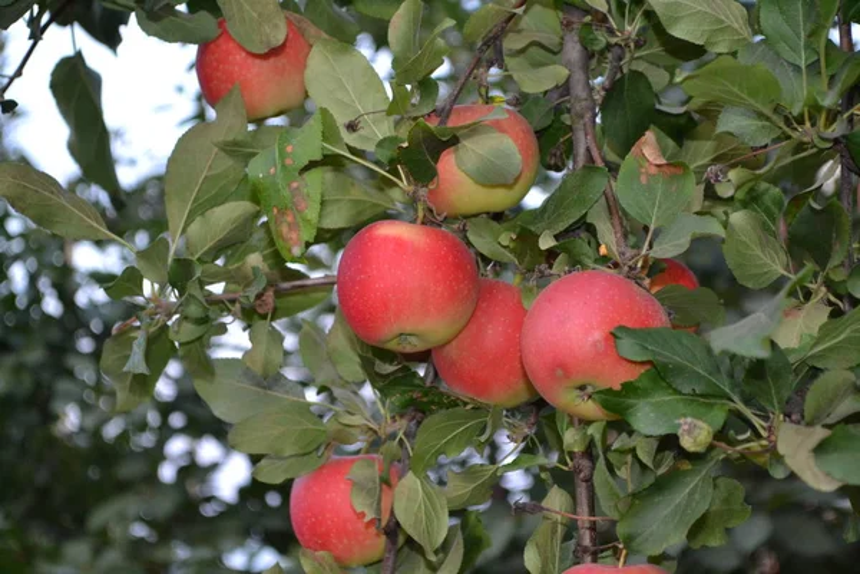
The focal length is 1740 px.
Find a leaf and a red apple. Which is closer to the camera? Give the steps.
Leaf: pixel (204, 165), depth ≈ 92.4 cm
Red apple: pixel (585, 337), depth ≈ 78.9 cm
Depths: 78.9 < 92.4
Closer: red apple
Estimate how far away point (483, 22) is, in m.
0.908
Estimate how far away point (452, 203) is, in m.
0.884
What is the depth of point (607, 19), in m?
0.949
